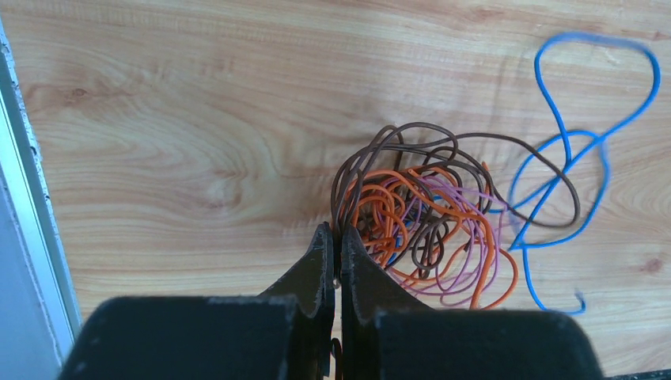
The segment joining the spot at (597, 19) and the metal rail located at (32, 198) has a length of 250 mm.
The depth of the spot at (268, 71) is 132 mm.
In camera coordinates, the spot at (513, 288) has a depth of 205 mm.
